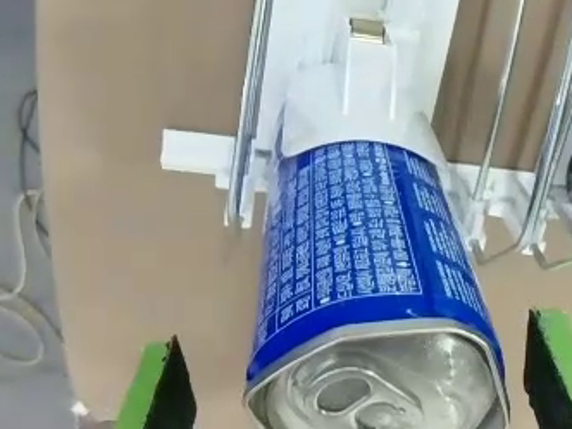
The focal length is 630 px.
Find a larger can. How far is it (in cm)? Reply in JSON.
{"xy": [374, 374], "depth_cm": 10.7}
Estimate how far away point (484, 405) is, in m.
0.113
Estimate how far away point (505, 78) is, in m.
0.232
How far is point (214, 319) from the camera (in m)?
0.282
